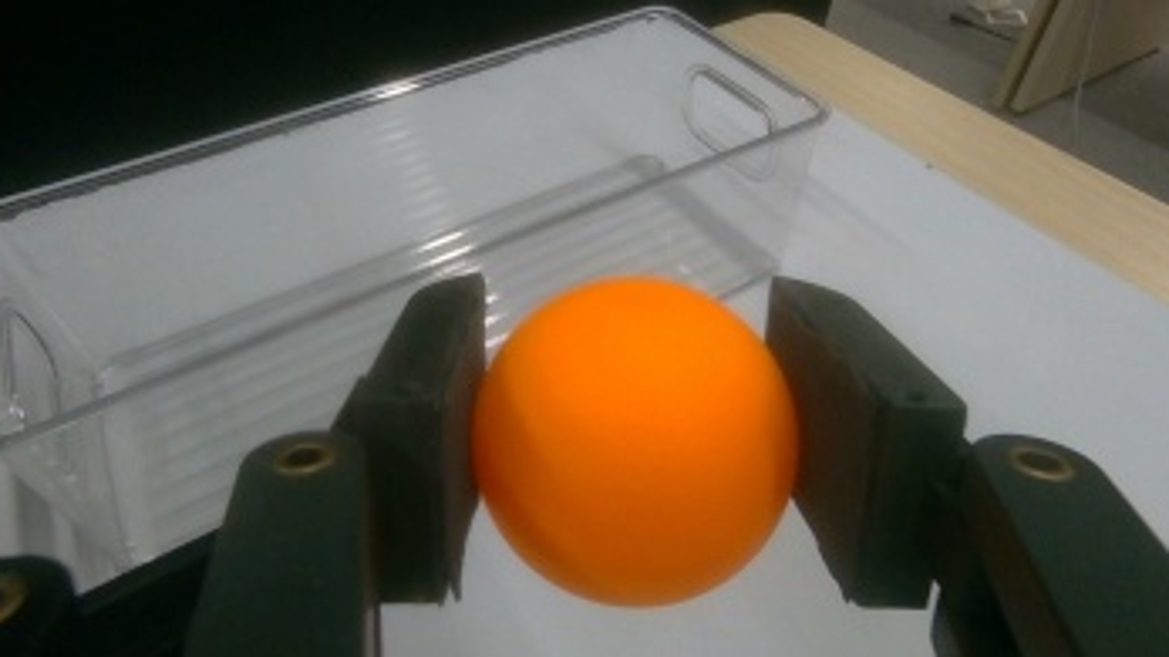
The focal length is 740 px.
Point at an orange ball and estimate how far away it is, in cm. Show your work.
Pixel: (635, 419)
Edges: (635, 281), (635, 604)
Apparent span = 604 − 281 = 323 px
Real span ≈ 3.5 cm
Distance = focal length × real span ÷ apparent span = 740 × 3.5 ÷ 323 = 8.0 cm
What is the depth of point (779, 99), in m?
0.260
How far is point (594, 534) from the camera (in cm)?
7.5
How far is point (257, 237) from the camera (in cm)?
26.6
